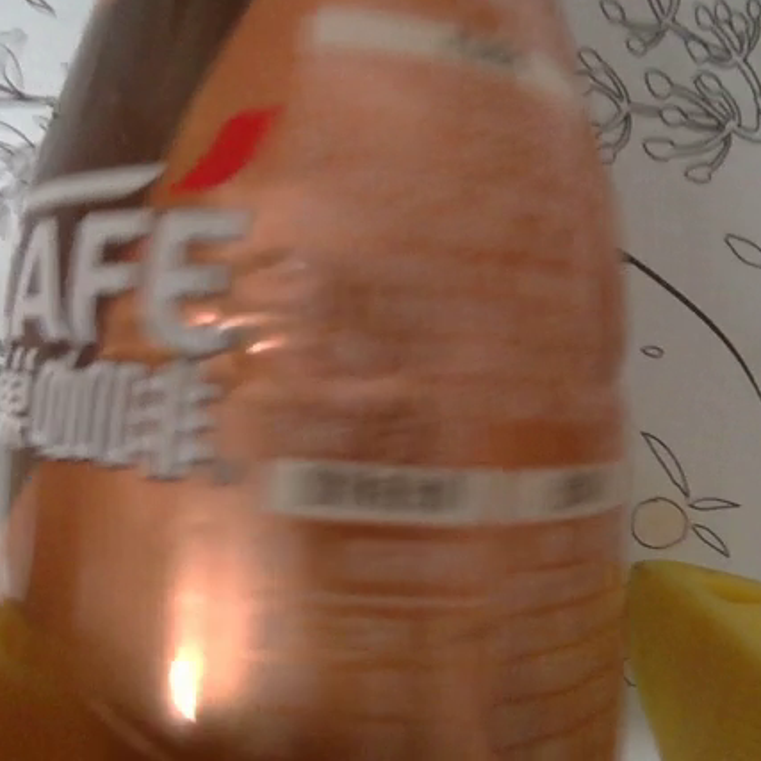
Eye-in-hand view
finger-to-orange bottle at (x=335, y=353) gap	0.046 metres
